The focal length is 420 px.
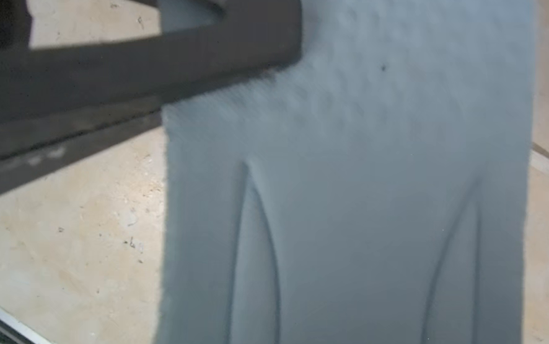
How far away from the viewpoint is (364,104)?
7.5cm

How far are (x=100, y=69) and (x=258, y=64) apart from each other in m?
0.024

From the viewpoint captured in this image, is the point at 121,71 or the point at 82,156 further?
the point at 82,156

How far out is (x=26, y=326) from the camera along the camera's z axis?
35.9cm

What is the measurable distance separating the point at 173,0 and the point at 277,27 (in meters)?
0.021

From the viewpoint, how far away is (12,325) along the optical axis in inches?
14.28

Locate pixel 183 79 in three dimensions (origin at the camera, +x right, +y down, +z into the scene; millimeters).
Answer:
(-14, -14, 72)

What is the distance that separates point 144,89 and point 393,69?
43 millimetres

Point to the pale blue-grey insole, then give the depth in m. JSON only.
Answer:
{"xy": [351, 143], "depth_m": 0.075}

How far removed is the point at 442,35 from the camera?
0.236 ft

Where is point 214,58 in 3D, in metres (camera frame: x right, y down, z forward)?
(-0.010, -0.018, 0.073)

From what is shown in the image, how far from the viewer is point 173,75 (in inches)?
2.82

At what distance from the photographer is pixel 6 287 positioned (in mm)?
358

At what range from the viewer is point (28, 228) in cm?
34.5

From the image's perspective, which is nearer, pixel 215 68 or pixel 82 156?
pixel 215 68

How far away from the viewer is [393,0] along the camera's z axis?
7.4cm

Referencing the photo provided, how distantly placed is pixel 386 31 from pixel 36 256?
0.339 metres
